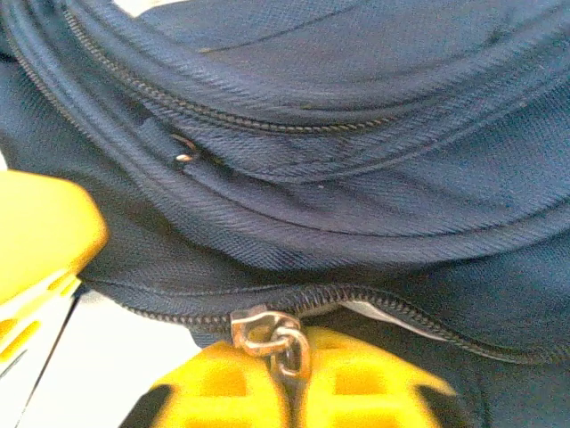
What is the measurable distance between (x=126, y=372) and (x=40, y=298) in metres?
0.146

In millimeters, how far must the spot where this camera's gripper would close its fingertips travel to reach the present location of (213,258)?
39

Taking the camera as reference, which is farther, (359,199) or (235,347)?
(359,199)

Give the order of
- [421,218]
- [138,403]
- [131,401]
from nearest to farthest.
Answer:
[138,403], [421,218], [131,401]

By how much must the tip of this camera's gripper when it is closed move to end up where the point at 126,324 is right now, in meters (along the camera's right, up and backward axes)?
(-0.092, -0.026, -0.105)

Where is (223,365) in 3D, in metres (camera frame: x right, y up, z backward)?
(-0.012, -0.030, -0.071)

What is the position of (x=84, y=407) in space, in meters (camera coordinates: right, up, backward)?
(-0.107, -0.102, -0.186)

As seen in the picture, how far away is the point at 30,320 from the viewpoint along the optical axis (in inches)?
2.80

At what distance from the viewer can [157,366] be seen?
7.37 inches

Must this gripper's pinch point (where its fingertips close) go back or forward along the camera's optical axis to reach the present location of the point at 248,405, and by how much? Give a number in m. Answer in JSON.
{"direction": "back", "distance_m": 0.035}

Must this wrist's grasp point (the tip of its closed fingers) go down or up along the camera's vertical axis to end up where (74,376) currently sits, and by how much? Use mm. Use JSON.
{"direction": "down", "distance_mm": 54}

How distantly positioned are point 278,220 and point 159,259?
0.041 m

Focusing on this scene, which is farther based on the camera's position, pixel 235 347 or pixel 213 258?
pixel 213 258

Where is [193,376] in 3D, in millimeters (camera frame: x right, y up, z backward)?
(-17, -30, -66)

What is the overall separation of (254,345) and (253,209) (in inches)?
1.59

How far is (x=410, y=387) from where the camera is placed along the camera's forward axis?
61mm

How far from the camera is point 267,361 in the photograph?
72 mm

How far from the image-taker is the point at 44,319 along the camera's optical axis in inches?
3.12

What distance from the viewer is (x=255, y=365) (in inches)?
2.79

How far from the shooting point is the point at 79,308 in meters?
0.207

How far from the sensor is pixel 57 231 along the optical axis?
0.225ft

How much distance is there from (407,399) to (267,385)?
24 millimetres

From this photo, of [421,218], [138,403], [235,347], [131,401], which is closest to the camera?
[138,403]

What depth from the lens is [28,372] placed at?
0.199 meters

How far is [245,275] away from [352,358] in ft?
0.164

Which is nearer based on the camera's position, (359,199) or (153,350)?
(359,199)
